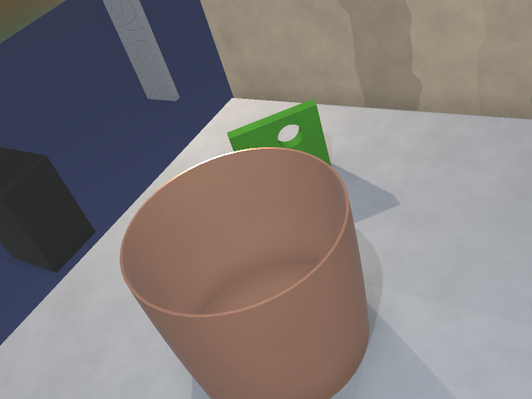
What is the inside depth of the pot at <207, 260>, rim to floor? roughly 19.2 centimeters
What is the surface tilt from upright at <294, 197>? roughly 2°
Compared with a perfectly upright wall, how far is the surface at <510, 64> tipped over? roughly 0°
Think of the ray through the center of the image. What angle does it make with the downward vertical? roughly 51°
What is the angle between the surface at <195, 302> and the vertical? roughly 4°
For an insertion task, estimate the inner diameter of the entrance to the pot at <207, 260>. roughly 23.8 centimeters
